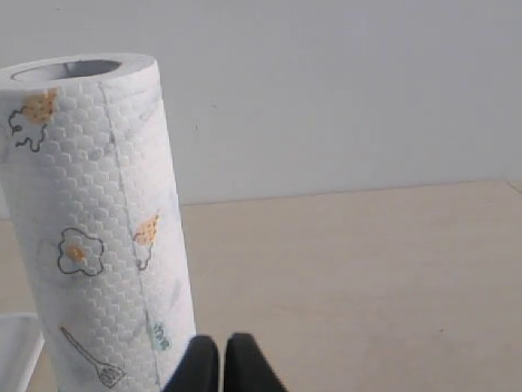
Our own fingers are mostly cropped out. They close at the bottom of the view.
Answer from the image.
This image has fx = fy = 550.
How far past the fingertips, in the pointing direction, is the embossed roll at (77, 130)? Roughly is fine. I'd say 0.12 m.
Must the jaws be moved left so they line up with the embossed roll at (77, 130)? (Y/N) Y
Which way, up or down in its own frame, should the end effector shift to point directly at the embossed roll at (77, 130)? The gripper should go up.
